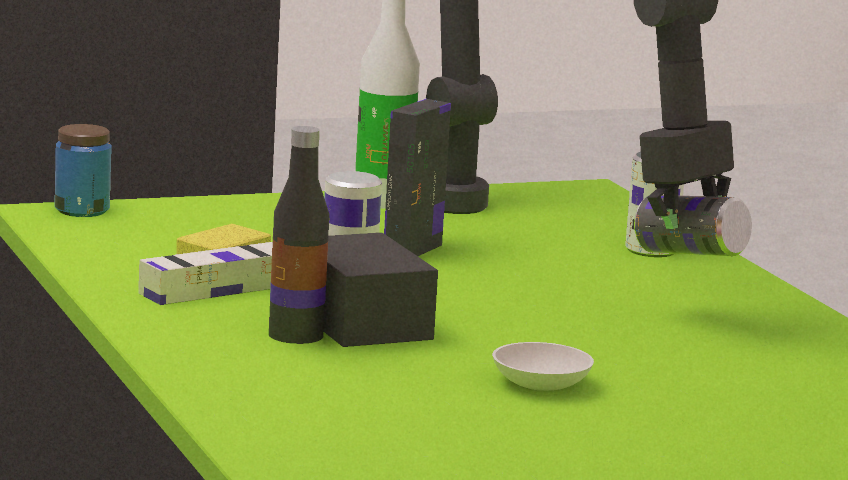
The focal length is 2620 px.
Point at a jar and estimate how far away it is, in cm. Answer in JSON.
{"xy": [83, 170], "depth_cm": 325.0}
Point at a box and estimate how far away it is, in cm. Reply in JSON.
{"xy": [417, 175], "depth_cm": 314.7}
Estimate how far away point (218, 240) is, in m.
3.095
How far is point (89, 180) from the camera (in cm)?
325.5
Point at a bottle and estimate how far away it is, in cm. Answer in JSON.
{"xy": [300, 247], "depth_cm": 280.1}
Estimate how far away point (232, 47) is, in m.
4.361
